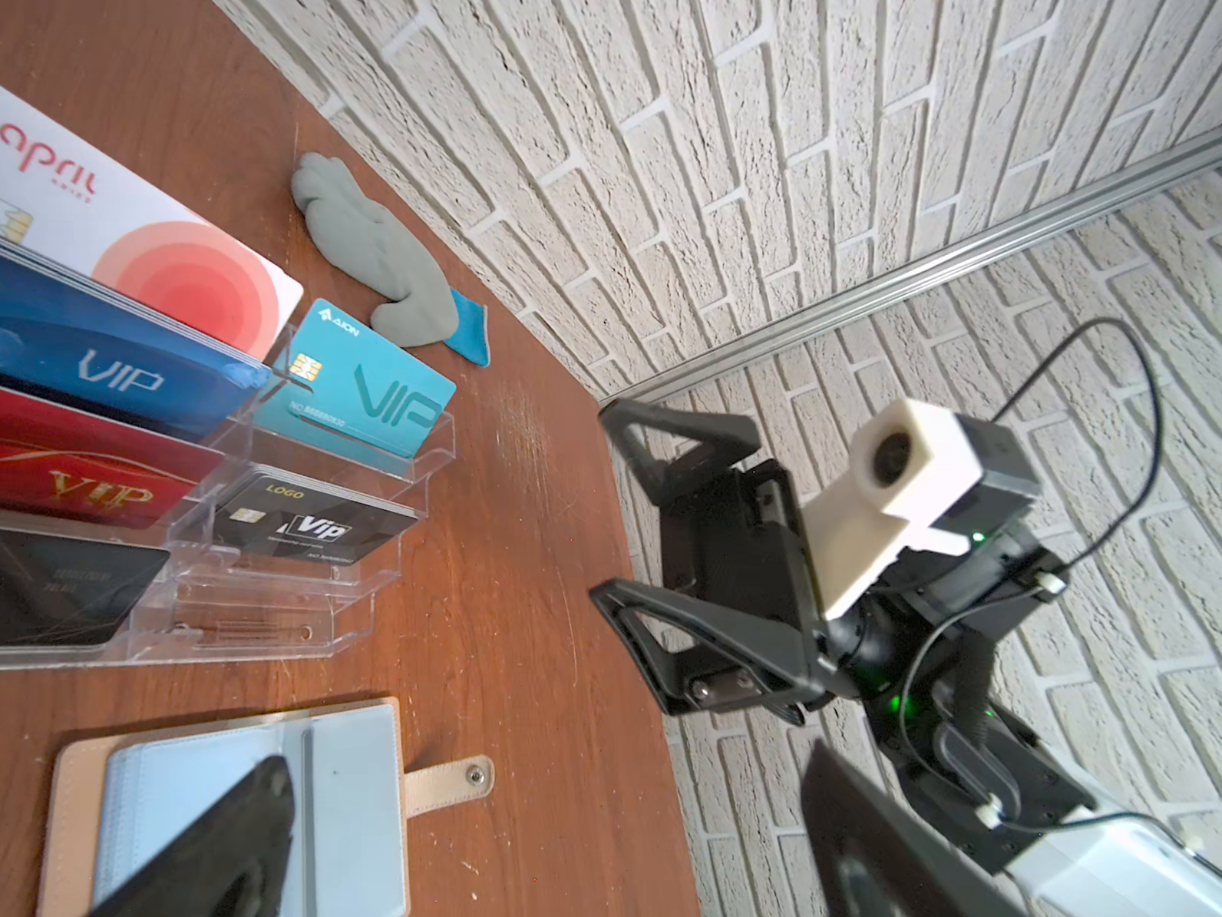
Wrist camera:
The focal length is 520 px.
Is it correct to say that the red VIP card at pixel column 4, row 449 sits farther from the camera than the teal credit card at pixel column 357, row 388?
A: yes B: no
B: no

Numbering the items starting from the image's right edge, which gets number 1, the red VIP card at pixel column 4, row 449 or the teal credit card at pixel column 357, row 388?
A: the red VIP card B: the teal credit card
B: the teal credit card

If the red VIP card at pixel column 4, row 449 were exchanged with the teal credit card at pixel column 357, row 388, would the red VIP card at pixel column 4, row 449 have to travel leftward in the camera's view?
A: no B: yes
A: no

